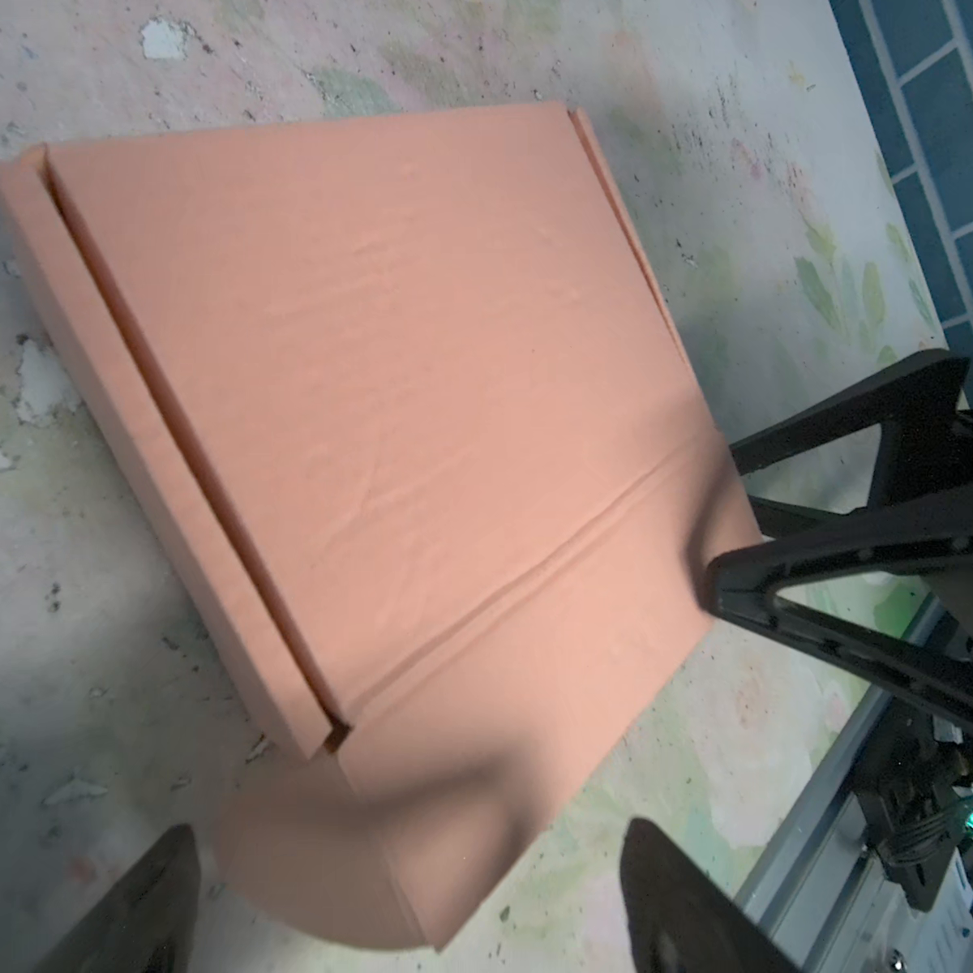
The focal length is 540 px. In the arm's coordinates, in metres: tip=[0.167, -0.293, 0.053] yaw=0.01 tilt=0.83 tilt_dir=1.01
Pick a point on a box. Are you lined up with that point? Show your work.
Box: pixel (358, 319)
Going straight down, the gripper lands at: (400, 848)
Gap right in the picture ≈ -0.009 m
Gap up in the picture ≈ 0.092 m
Picture right, in the arm's axes = (cos(yaw), sin(yaw)) = (cos(0.01), sin(0.01)) = (1.000, 0.010)
Picture up, in the arm's axes = (-sin(yaw), cos(yaw)) = (-0.010, 1.000)
Move = gap right × picture right + gap up × picture up = -0.009 × (1.000, 0.010) + 0.092 × (-0.010, 1.000) = (-0.010, 0.092) m
Target = tip + move = (0.167, -0.293) + (-0.010, 0.092) = (0.157, -0.201) m
Length of the move = √((-0.010)² + 0.092²) = 0.093 m
Lined up (within 0.02 m)? 0.093 ≥ 0.02, so no
